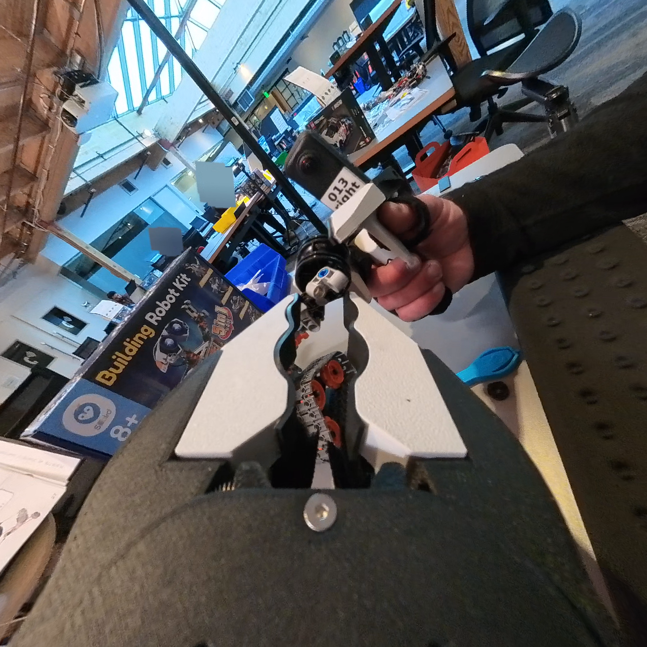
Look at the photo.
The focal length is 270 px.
Q: Which would the camera see as farther away: the spot at pixel (222, 485) or the spot at pixel (100, 2)?
A: spot at pixel (100, 2)
Q: Is the camera more than 100 in away from the spot at pixel (431, 144)?
A: No.
Q: Quick one: the spot at pixel (532, 320) or the spot at pixel (547, 104), which is farther out from the camera?
A: spot at pixel (547, 104)
Q: Tell me the distance between the spot at pixel (119, 298) and the spot at pixel (601, 203). [inches] Leave out the unit.
A: 237.9
Q: Which is farther away in this picture, the spot at pixel (601, 203) or the spot at pixel (119, 298)?
A: spot at pixel (119, 298)
